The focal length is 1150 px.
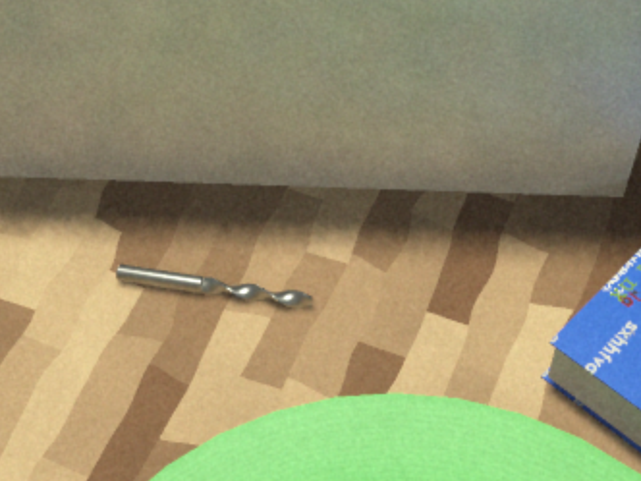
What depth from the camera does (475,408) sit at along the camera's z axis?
42.1cm

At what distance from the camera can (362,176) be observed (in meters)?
0.488

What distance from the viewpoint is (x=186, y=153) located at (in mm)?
484

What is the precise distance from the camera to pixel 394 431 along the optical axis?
41.9 centimetres
